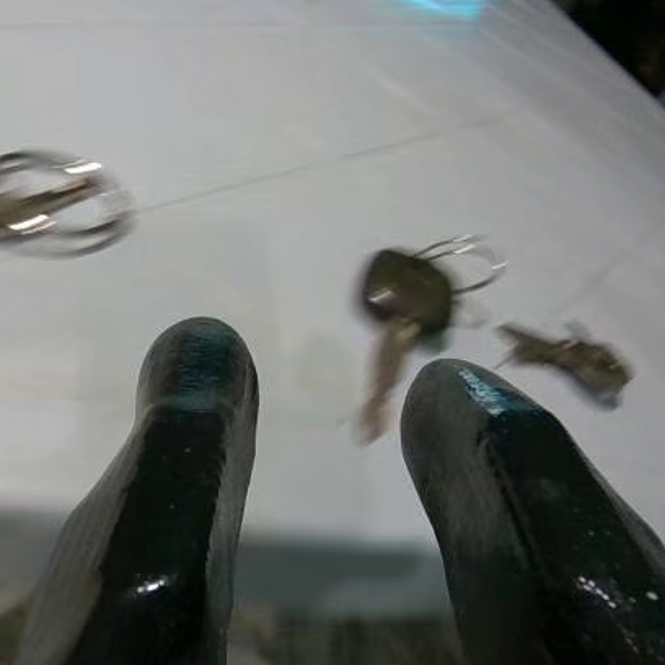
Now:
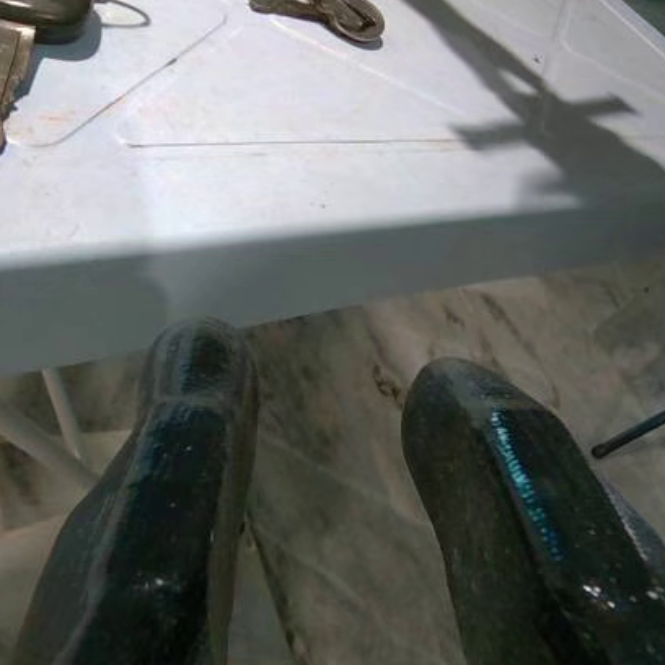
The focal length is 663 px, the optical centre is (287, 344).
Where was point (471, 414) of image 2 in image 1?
on the gripper
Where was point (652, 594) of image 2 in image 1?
on the gripper
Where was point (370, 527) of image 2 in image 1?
out of view
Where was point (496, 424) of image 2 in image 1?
on the gripper
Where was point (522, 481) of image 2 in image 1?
on the gripper
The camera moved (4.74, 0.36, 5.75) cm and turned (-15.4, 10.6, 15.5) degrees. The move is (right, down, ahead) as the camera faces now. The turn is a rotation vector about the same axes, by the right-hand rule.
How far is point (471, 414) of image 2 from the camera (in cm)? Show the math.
Match in image 1: it moves with the camera, so can't triangulate
Depth by eye ≈ 7.7 cm
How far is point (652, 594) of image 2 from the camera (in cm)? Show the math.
Match in image 1: it moves with the camera, so can't triangulate
Depth by eye ≈ 5.9 cm
